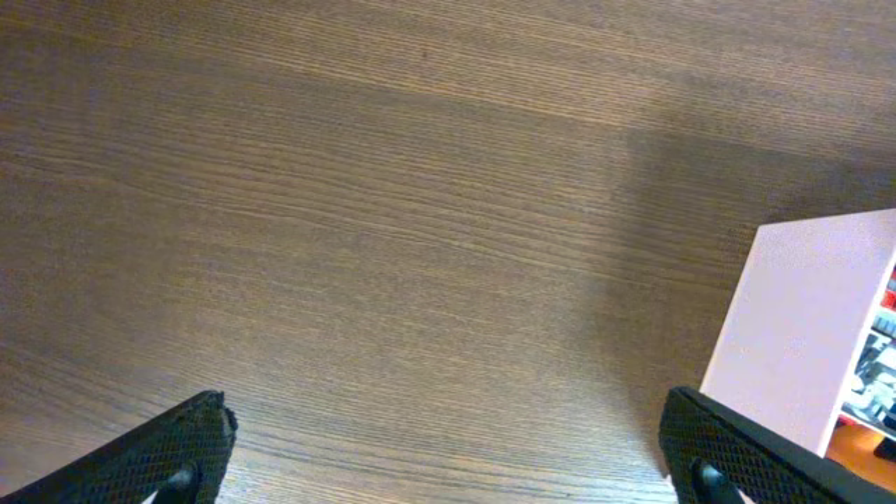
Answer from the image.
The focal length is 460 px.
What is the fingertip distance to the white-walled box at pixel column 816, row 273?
24.5 cm.
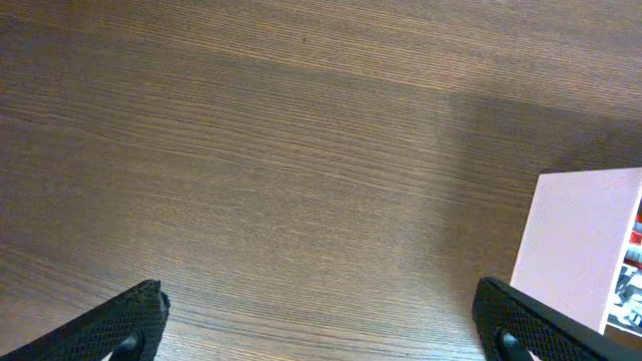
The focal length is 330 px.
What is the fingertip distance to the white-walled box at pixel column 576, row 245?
22.5 cm.
